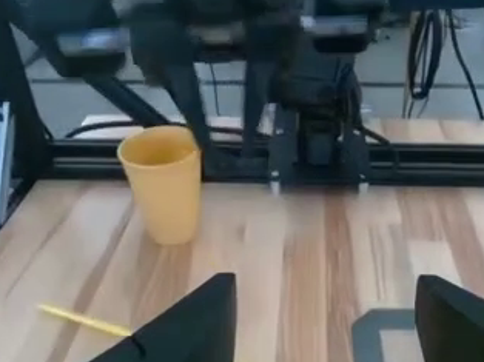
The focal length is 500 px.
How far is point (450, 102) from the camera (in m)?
2.723
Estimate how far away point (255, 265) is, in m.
0.506
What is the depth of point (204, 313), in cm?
8.4
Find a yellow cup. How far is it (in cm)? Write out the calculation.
Pixel: (157, 153)
Edges: (149, 127), (190, 239)
Size in pixels = sqrt((190 - 149)**2 + (239 - 127)**2) = 119 px
True size ~ 12.4 cm
Distance = focal length * true size / size in pixels = 500 * 12.4 / 119 = 52.1 cm
